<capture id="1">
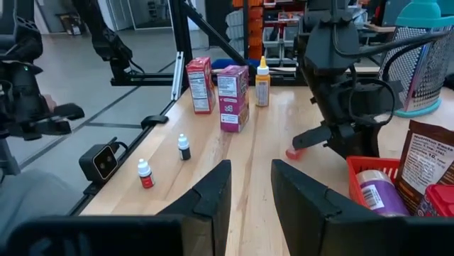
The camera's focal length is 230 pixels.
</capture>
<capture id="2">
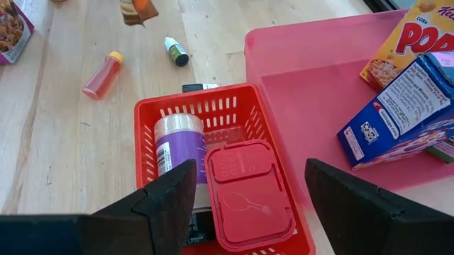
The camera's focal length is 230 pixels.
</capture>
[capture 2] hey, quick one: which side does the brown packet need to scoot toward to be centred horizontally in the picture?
right
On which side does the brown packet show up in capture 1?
right
